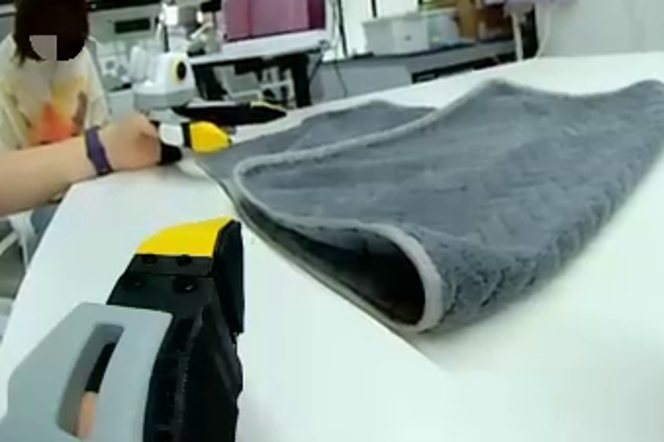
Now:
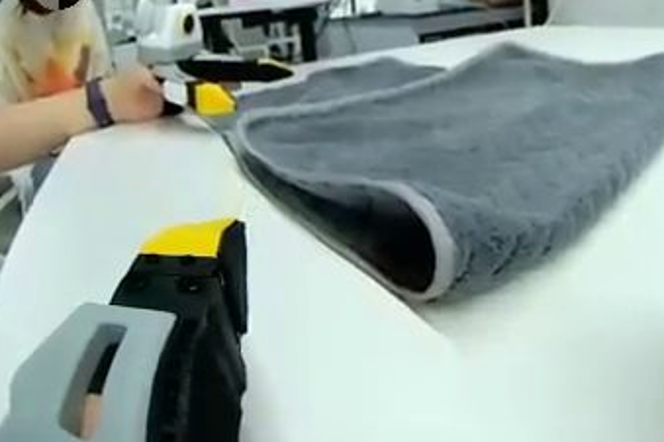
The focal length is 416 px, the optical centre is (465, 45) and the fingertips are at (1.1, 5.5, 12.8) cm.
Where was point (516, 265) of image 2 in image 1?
[503, 296]
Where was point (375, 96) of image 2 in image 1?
[367, 140]
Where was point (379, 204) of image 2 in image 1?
[372, 245]
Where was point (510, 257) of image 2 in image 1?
[496, 289]
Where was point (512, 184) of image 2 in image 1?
[500, 220]
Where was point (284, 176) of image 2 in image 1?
[282, 222]
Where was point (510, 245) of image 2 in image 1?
[495, 278]
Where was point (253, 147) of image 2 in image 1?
[251, 194]
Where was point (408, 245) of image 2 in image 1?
[400, 282]
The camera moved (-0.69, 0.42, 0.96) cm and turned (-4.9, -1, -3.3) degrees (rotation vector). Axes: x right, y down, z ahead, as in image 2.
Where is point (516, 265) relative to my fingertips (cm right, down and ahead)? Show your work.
Same point in image 1: (503, 296)
Lens distortion: too large to triangulate
Estimated depth ≈ 14.3 cm
Right of the camera ≈ 2.0 cm
Down from the camera ≈ 8.5 cm
Offset = (right, down, depth) - fingertips = (2.0, 8.5, 14.3) - (1.1, 5.5, 12.8) = (0.9, 3.0, 1.5) cm
Is that point where the fingertips would close? no
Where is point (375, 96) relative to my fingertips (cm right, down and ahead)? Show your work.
Same point in image 1: (367, 140)
Lens distortion: small
Corrected for the turn = (367, 140) rotated by (4.9, 1, 3.3) degrees = (372, 97)
Disparity in x = 372 - 375 = -3 px, too small to triangulate
Estimated depth ≈ 35.7 cm
Right of the camera ≈ -7.9 cm
Down from the camera ≈ 4.5 cm
Offset = (right, down, depth) - fingertips = (-7.9, 4.5, 35.7) - (1.1, 5.5, 12.8) = (-9.0, -1.0, 22.9) cm
Is that point where the fingertips would close? no
